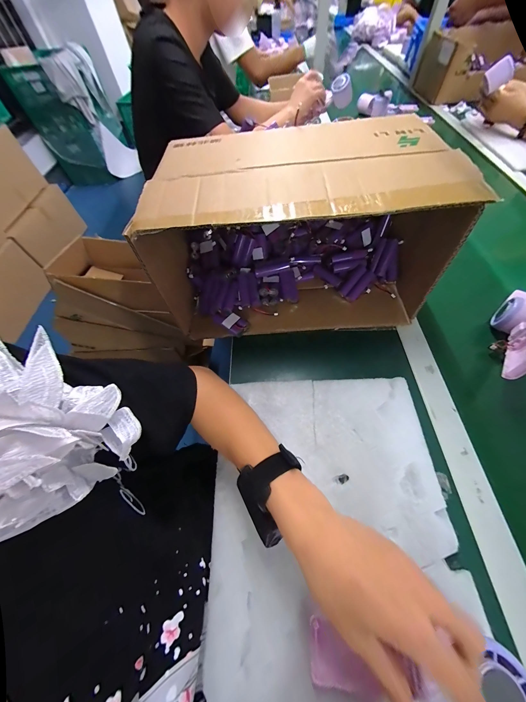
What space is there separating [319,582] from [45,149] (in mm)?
2892

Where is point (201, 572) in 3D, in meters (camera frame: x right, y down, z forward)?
(-0.066, 0.235, 0.257)

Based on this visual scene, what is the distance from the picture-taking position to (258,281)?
0.472 metres

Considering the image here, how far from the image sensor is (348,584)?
0.559 ft

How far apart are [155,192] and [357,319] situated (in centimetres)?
36.9

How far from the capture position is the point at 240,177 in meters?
0.307

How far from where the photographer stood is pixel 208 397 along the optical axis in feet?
0.959

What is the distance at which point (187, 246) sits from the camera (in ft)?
1.487

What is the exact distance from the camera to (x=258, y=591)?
0.259 meters

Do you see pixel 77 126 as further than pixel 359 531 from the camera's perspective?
Yes

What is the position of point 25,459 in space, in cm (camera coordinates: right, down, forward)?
(-12.4, 5.6, 12.5)

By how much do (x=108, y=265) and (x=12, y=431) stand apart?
86.0cm

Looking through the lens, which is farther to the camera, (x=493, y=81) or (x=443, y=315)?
(x=493, y=81)

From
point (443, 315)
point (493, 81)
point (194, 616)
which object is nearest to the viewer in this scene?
point (194, 616)

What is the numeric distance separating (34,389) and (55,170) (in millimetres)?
2827

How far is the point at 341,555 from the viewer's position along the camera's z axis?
182 millimetres

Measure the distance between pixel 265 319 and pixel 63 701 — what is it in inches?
16.59

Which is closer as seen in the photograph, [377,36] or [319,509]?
[319,509]

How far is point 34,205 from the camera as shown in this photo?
1.470 meters

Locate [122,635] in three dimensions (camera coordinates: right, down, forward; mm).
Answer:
(-98, 199, 168)

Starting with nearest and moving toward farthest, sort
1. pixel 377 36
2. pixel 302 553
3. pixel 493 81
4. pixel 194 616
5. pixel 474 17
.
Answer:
pixel 302 553 → pixel 194 616 → pixel 493 81 → pixel 474 17 → pixel 377 36

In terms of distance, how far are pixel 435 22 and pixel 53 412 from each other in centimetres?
184.2

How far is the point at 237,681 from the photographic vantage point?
0.227m
